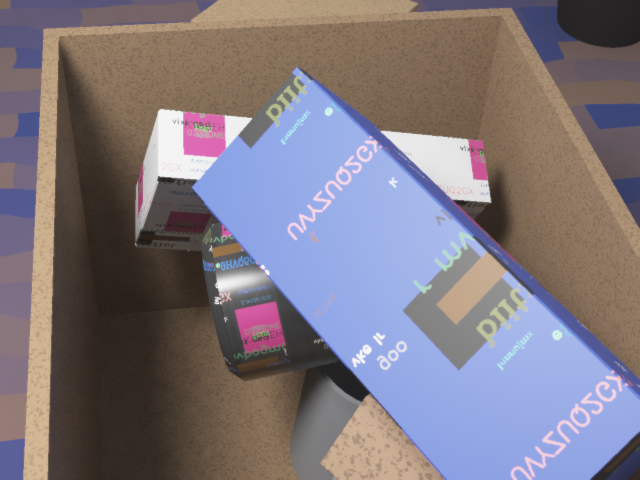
### the depth at the surface at (x=208, y=253)?
Looks like 49.8 cm.

### closer one? the surface at (x=133, y=166) / the surface at (x=261, y=302)
The surface at (x=261, y=302) is closer.

### Let me know whether the surface at (x=280, y=315) is farther from the camera than 90 cm.
No

### farther from camera: the surface at (x=335, y=39) than the surface at (x=355, y=277)?
Yes

### Tell me the distance from the viewpoint to the surface at (x=621, y=136).
87.3 cm, roughly.

### Estimate the true distance between the surface at (x=621, y=136) and the surface at (x=133, y=166).
The distance is about 45.3 cm.

### how far the surface at (x=261, y=302) from the surface at (x=335, y=39)
Roughly 17.0 cm.

